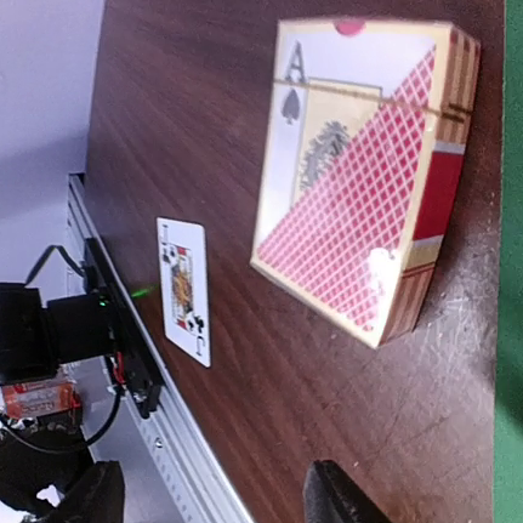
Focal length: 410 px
The approach-axis offset between the TCP and the card seen at (181, 239) is 17.8 centimetres.
The lateral offset of the box seen at (373, 96) from the gripper fingertips is 4.3 centimetres right.
In the gripper frame, the vertical correction needed to align with the box seen at (373, 96) is 8.9 centimetres up.
Seen from the wrist camera, the card seen at (181, 239) is offset from the fingertips by 1.8 centimetres left.
From the viewpoint of this photo, the box seen at (373, 96) is 9.8 centimetres away.
